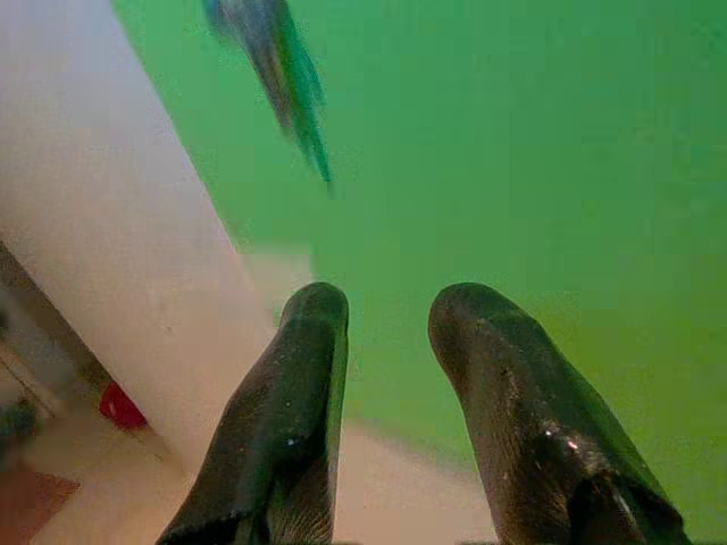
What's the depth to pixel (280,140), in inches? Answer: 6.7 inches.
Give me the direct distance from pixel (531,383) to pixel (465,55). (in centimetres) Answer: 7.9 centimetres.
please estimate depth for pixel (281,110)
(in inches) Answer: 6.3 inches.
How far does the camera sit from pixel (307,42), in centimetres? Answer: 13.6 centimetres.
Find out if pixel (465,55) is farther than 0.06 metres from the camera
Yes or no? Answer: Yes.
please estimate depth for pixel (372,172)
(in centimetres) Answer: 14.9 centimetres.
